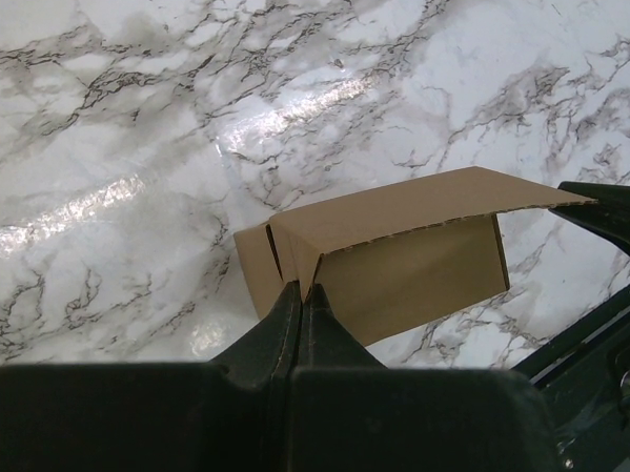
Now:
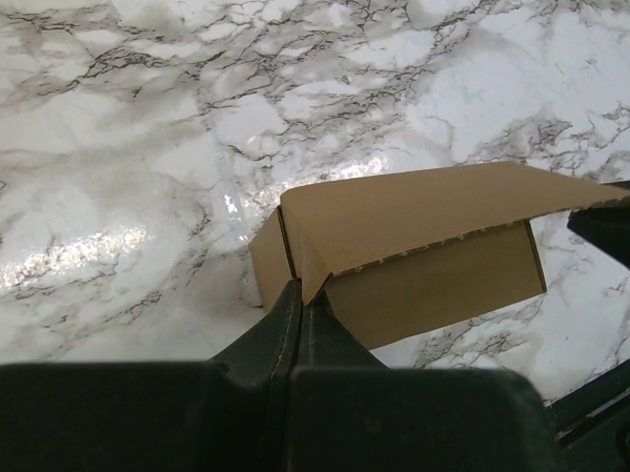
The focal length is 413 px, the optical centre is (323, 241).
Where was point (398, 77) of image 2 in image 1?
[391, 50]
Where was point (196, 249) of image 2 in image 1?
[219, 258]
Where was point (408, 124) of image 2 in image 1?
[405, 99]
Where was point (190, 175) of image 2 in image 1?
[202, 189]
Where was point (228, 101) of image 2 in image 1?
[226, 108]
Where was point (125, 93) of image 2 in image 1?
[125, 117]
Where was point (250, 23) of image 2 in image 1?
[235, 18]
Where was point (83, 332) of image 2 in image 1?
[133, 348]
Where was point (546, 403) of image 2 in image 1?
[544, 341]
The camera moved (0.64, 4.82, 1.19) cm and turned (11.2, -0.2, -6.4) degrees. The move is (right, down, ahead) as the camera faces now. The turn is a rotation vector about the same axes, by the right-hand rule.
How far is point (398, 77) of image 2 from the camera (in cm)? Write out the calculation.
In image 1: (391, 50)
Lens distortion: small
With the camera's turn undone = (391, 50) rotated by (-11.2, 0.2, 6.4) degrees = (403, 149)
Shift in y = 149 - 77 = 72 px
Pixels from centre = 149 - 241 = -92 px
Depth = (focal length * move down - pixels from centre * move ahead) / shift = (413 * 4.82 - (-92) * 1.19) / 72 = (1990.66 - (-109.48)) / 72 = 2100.14 / 72 = 29.2 cm
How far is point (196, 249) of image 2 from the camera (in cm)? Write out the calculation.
In image 1: (219, 258)
Lens distortion: small
With the camera's turn undone = (219, 258) rotated by (-11.2, 0.2, 6.4) degrees = (212, 328)
Shift in y = 328 - 249 = 79 px
Pixels from centre = 328 - 241 = 87 px
Depth = (focal length * move down - pixels from centre * move ahead) / shift = (413 * 4.82 - 87 * 1.19) / 79 = (1990.66 - 103.53) / 79 = 1887.13 / 79 = 23.9 cm
